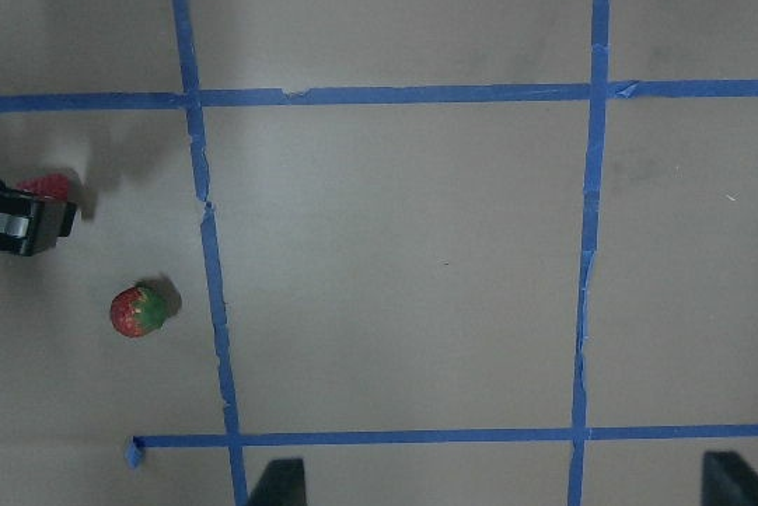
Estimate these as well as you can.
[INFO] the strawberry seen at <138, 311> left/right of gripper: Left.
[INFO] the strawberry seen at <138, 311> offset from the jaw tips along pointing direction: 9 inches.
